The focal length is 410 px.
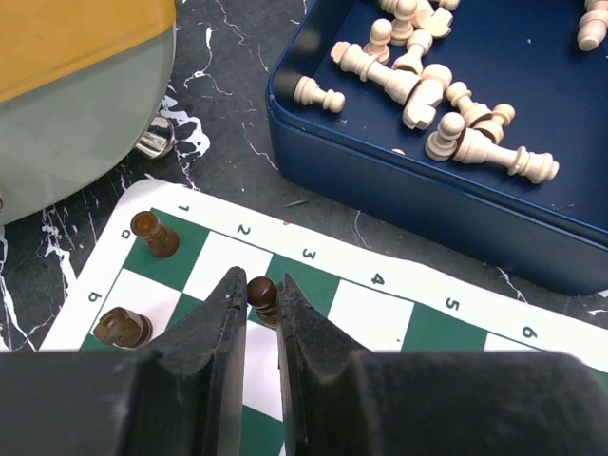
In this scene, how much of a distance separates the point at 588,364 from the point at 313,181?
0.498 ft

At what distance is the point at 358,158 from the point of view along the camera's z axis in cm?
17.8

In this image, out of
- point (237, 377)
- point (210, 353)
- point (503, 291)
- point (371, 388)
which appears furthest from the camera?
point (503, 291)

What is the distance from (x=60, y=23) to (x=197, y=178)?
0.115 meters

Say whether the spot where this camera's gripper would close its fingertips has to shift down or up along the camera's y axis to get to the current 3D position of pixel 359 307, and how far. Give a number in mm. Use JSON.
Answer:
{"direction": "down", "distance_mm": 20}

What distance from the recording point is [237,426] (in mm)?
101

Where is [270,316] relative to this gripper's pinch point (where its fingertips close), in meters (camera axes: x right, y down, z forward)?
(0.002, 0.016, 0.012)

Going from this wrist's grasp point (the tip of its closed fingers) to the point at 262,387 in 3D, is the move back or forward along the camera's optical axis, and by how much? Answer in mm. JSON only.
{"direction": "forward", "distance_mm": 42}

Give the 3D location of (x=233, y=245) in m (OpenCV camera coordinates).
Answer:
(-0.038, 0.009, 0.216)

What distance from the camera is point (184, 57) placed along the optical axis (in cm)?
26.5

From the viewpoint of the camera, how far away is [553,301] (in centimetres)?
20.6

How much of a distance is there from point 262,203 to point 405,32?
136 mm

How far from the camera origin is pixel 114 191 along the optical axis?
0.754 ft

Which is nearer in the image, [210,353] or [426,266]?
[210,353]

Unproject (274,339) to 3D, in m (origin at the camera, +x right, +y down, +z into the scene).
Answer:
(-0.015, 0.054, 0.199)

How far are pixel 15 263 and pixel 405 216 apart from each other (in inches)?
8.34

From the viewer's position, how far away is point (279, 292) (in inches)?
5.05

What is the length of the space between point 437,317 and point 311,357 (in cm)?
14.4

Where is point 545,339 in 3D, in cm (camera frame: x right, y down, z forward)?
(11.2, 5.2, 19.9)

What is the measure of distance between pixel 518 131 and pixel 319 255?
0.430 ft

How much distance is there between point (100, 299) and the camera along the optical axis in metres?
0.206

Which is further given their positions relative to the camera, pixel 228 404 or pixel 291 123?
pixel 291 123

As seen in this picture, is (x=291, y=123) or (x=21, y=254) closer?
(x=291, y=123)

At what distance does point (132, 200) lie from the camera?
0.225m

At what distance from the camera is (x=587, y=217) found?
0.219 meters

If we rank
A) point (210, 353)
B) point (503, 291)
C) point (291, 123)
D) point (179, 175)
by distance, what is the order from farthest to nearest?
1. point (179, 175)
2. point (503, 291)
3. point (291, 123)
4. point (210, 353)

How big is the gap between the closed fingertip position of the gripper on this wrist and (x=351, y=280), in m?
0.072
